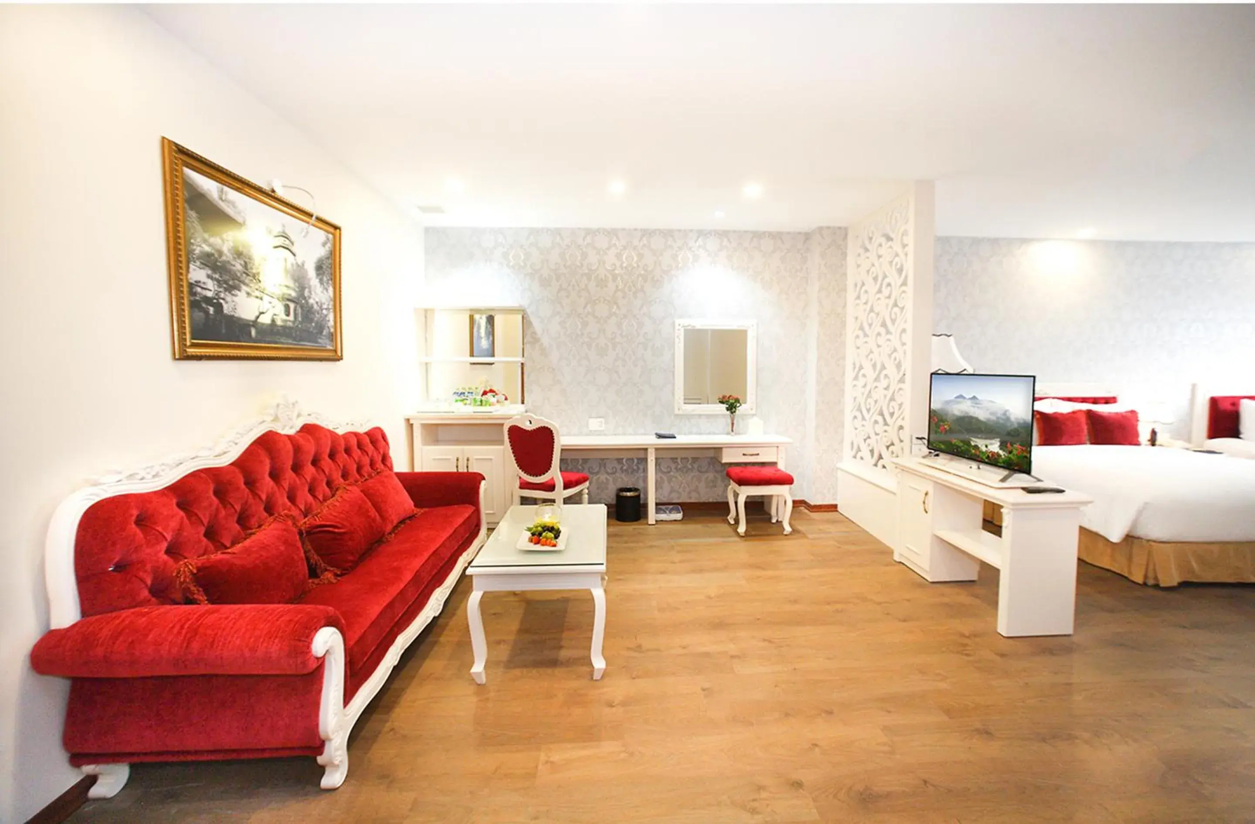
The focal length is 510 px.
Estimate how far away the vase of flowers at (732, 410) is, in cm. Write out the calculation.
Edge pixels: (721, 395), (735, 433)
Real size ≈ 39.4 cm
Size in the image = √((735 − 721)² + (433 − 395)²) = 40 px
Distance from the camera = focal length × real size / size in the image = 510 × 39.4 / 40 = 502.4 cm
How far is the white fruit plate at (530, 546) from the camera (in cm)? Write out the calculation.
Edge pixels: (517, 540), (567, 540)
Real size ≈ 25.4 cm
Size in the image = 567 − 517 = 50 px
Distance from the camera = focal length × real size / size in the image = 510 × 25.4 / 50 = 259.1 cm
